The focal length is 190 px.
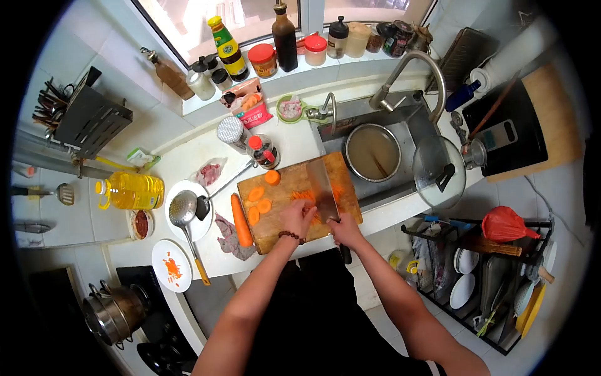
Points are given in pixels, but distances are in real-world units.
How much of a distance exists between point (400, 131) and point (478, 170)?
49.9 centimetres

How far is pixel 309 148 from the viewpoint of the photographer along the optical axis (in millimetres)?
702

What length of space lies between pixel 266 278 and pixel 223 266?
38.9 centimetres

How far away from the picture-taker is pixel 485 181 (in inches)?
32.80

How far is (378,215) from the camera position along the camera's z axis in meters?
0.688

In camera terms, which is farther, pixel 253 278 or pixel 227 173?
pixel 227 173

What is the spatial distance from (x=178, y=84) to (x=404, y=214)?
95.2 centimetres

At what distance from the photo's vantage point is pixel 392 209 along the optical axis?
690mm

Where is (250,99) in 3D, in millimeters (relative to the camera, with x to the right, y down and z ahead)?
(-187, -287, 595)

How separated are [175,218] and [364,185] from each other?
83.8cm

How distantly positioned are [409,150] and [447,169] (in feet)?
1.004

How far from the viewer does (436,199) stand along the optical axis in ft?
2.154

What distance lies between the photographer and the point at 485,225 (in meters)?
0.561

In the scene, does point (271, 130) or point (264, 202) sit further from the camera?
point (271, 130)

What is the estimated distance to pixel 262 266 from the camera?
0.408 m

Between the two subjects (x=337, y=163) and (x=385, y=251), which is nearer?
(x=337, y=163)

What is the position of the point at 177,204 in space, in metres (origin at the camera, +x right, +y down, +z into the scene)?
(-0.499, 0.081, 0.628)

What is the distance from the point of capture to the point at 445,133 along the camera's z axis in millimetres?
716

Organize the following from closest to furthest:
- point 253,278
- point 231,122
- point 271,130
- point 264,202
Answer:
point 253,278
point 231,122
point 264,202
point 271,130

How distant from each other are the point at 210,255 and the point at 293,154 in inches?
20.52

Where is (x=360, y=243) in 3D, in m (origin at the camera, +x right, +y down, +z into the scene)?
(0.134, 0.147, 0.440)

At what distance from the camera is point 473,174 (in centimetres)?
66.9

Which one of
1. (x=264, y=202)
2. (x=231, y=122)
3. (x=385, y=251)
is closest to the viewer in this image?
(x=231, y=122)
